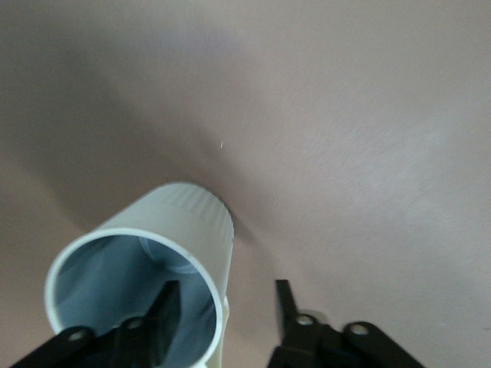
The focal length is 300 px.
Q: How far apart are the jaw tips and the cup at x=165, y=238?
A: around 5.3cm
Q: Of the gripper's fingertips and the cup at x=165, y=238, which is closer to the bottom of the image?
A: the gripper's fingertips
